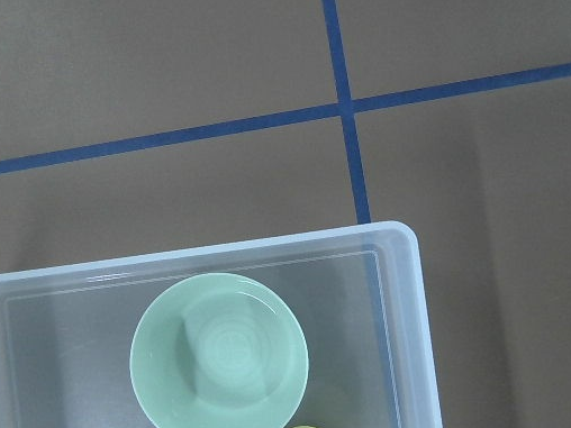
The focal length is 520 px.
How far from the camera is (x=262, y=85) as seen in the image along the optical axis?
1.309ft

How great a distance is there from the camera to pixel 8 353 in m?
0.404

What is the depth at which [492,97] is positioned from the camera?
0.380 m

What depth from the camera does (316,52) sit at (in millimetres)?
396

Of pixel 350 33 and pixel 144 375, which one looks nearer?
pixel 144 375

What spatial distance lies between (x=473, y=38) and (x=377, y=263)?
0.180 meters

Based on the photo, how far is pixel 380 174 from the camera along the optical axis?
15.17 inches

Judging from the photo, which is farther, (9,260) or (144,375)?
(9,260)

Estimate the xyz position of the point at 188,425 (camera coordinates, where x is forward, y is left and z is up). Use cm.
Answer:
(35.9, 6.7, -14.6)

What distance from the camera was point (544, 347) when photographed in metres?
0.363

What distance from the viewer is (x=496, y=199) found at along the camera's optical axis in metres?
0.375

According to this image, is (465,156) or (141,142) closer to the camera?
(465,156)

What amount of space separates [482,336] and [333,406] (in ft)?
0.393

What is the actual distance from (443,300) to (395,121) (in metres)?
0.136

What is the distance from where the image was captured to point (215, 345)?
0.386 m

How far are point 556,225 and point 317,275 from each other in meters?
0.177

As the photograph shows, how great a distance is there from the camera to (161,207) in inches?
15.79

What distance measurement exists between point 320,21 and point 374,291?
8.08 inches

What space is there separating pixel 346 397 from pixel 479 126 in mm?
221

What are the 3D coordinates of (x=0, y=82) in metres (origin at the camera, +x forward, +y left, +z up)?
(0.421, 0.222, 0.102)

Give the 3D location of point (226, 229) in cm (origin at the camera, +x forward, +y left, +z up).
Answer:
(39.5, 4.4, -1.2)
